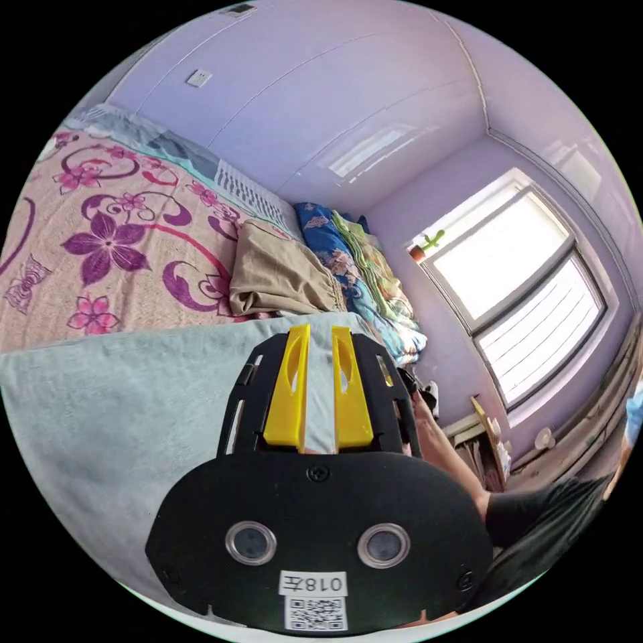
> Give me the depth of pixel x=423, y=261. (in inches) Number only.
52.6
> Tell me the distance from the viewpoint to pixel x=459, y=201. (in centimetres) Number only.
111.7
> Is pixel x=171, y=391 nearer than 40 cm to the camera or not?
yes
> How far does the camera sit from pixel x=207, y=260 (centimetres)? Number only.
32.5
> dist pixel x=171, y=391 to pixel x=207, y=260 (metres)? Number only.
0.271
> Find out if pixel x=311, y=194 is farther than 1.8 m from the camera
no
